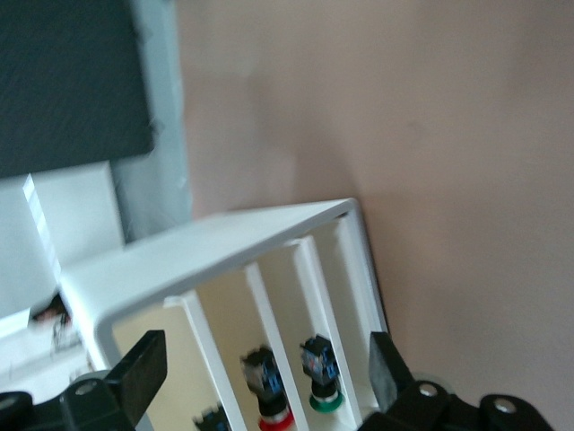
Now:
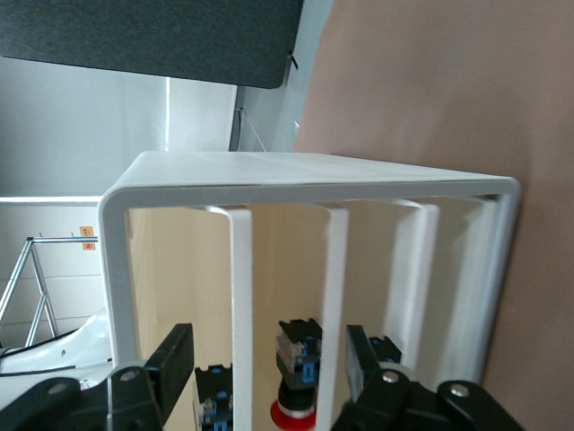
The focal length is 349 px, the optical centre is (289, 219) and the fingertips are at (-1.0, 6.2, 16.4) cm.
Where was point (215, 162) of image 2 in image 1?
[145, 259]
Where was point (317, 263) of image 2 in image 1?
[250, 304]
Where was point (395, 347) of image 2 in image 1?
[324, 338]
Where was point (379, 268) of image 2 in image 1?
[294, 289]
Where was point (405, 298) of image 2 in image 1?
[317, 302]
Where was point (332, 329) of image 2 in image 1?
[278, 344]
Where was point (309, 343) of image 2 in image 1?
[266, 361]
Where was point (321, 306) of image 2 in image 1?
[264, 333]
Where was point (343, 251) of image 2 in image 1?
[264, 290]
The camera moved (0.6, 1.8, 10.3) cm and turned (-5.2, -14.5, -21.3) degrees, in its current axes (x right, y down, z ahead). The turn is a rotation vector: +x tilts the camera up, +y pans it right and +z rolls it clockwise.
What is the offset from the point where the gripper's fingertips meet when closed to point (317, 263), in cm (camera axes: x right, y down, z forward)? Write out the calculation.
Same point in image 1: (250, 304)
Lens distortion: small
With the camera's turn undone = (250, 304) rotated by (5.2, 14.5, 21.3) degrees = (315, 268)
Disparity in y = 268 − 263 = 5 px, too small to triangulate
Estimated depth ≈ 25.3 cm
Right of the camera = (x − centre x) × depth / focal length = (317 − 289) × 25.3 / 349 = 2.0 cm
Down from the camera = (y − centre y) × depth / focal length = (263 − 219) × 25.3 / 349 = 3.2 cm
From the fingertips = (right, down, depth) − fingertips = (2.0, 3.2, 25.3) − (-1.0, 6.2, 16.4) = (3.0, -3.0, 8.9) cm
Would the fingertips close on that exact spot? no
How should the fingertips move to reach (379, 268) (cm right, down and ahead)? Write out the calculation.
Same point in image 1: (294, 289)
Lens distortion: small
With the camera's turn undone = (294, 289) rotated by (5.2, 14.5, 21.3) degrees = (361, 272)
Disparity in x = 361 − 379 = -18 px
Pixels from centre = 361 − 289 = 72 px
Depth = (focal length × move right − pixels from centre × move ahead) / disparity = (349 × 0.6 − 72 × 10.3) / (-18) = (209.4 − 741.6) / (-18) = -532.2 / (-18) = 29.6 cm
Right of the camera = (x − centre x) × depth / focal length = (379 − 289) × 29.6 / 349 = 7.6 cm
Down from the camera = (y − centre y) × depth / focal length = (268 − 219) × 29.6 / 349 = 4.2 cm
From the fingertips = (right, down, depth) − fingertips = (7.6, 4.2, 29.6) − (-1.0, 6.2, 16.4) = (8.6, -2.0, 13.2) cm
Would the fingertips close on that exact spot? no
